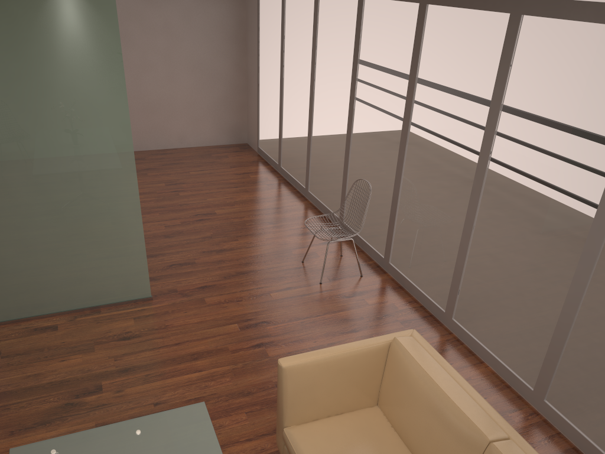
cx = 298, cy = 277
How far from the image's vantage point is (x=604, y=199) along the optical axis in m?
2.88

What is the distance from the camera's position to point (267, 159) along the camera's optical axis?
26.4 ft

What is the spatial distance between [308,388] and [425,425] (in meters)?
0.63

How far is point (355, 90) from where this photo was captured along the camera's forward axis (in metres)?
5.23

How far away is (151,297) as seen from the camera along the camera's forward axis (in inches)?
182

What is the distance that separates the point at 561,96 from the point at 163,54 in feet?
20.9

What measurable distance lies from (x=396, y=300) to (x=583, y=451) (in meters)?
1.95

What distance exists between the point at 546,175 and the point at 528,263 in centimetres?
59

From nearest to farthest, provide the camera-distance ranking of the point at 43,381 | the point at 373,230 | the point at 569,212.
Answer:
the point at 569,212, the point at 43,381, the point at 373,230

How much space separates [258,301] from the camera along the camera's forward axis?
468cm

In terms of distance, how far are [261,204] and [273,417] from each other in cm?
367

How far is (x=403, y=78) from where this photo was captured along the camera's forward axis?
14.6 ft

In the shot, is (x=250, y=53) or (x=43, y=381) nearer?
(x=43, y=381)

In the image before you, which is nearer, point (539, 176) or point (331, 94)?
point (539, 176)

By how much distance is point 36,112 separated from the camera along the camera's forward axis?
3.60 metres

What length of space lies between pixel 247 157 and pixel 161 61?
1.88m

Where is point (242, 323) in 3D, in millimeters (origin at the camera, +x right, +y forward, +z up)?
(-472, 4376, -386)

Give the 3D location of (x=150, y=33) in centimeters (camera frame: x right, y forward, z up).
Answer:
(-216, 761, 356)

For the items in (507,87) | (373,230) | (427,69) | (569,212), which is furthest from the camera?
(373,230)

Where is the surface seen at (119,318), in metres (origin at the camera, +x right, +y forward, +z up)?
(-1.50, 4.36, -0.34)

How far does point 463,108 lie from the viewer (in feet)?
12.5

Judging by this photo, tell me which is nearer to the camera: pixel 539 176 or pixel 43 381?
pixel 539 176

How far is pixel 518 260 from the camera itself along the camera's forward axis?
3560mm
